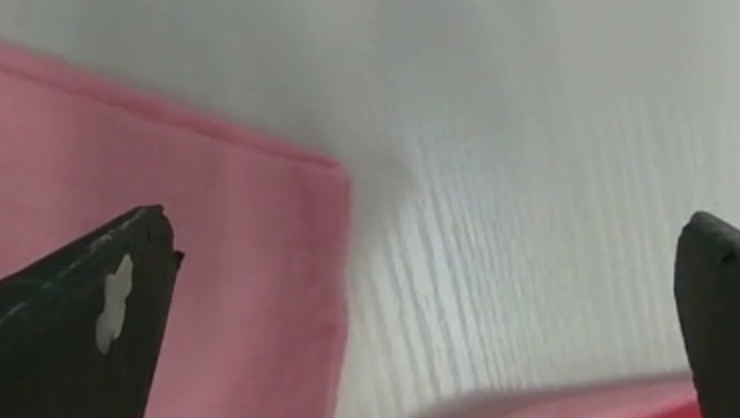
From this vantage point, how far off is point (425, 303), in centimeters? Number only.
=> 20.2
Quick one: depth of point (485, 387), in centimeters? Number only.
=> 21.0
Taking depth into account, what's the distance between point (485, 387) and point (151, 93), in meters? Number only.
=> 0.103
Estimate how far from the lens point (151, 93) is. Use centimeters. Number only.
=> 17.8
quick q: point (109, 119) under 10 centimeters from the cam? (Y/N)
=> N.
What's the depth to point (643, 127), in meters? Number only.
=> 0.216
